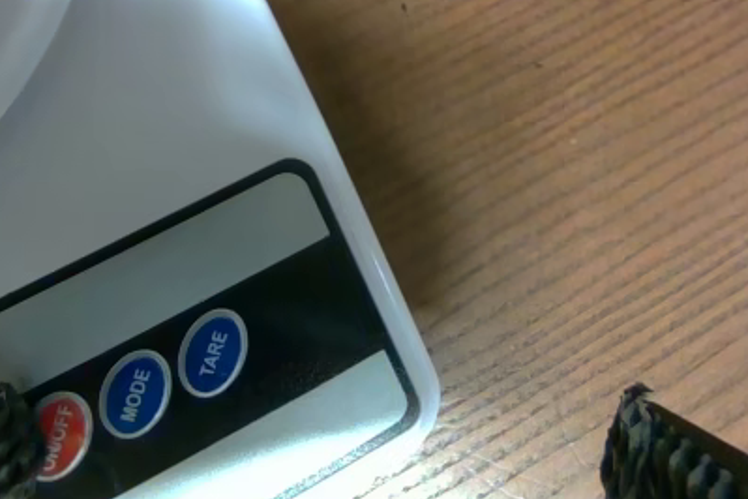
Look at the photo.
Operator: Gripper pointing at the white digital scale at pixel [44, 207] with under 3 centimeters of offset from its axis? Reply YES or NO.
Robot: NO
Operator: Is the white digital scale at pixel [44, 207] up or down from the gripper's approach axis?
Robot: up
